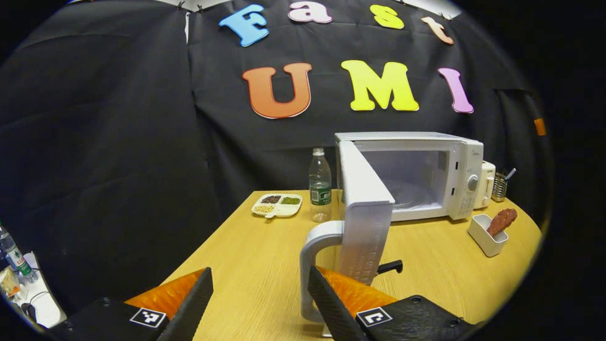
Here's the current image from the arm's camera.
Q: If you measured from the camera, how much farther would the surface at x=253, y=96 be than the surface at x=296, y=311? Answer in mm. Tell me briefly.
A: The depth of the surface at x=253, y=96 exceeds that of the surface at x=296, y=311 by 562 millimeters.
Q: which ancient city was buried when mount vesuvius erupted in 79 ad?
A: pompeii was buried by the eruption.
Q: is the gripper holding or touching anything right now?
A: it doesn't seem to be gripping anything, though one finger is right by the microwave door handle and may be touching it.
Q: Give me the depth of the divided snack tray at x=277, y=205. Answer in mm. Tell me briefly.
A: The z-distance from the camera to the divided snack tray at x=277, y=205 is 607 millimeters.
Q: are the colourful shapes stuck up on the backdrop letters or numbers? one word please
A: letters
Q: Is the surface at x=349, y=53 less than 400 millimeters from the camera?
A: No
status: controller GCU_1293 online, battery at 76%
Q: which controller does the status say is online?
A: GCU_1293
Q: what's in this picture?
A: a robot gripper is in front of a wooden table with an open white microwave, a bottle and a tray of food on it, with a dark backdrop behind.
